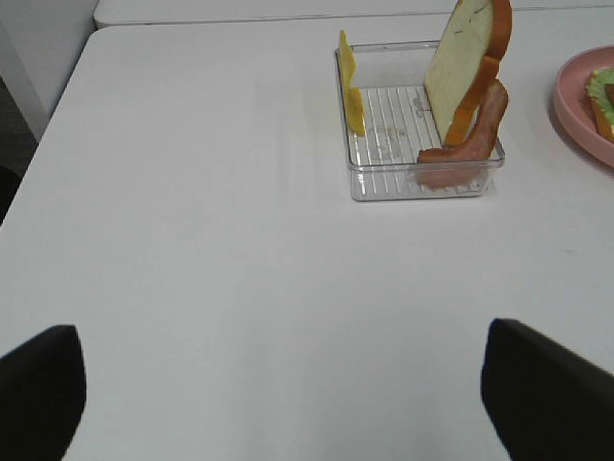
In this camera frame, is the bread slice at <473, 45> above or below where the gripper is pointing, i.e. should it move up or down? Return JSON.
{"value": "up"}
Is the tool tip left of the bread slice at <473, 45>? Return JSON.
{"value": true}
How far forward along the approach axis does the bread slice at <473, 45> sit relative to the gripper's fingertips in centimeters? Return JSON.
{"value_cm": 38.4}
